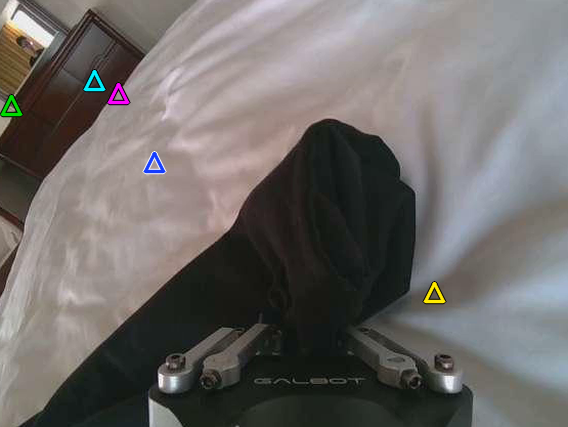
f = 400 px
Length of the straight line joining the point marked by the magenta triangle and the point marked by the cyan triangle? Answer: 1.7m
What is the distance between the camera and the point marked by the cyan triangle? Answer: 2.6m
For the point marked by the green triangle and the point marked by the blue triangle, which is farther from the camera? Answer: The point marked by the green triangle
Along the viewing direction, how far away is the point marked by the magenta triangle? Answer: 1.2m
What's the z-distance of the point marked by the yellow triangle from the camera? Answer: 0.2m
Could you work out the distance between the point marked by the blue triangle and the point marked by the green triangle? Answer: 3.1m
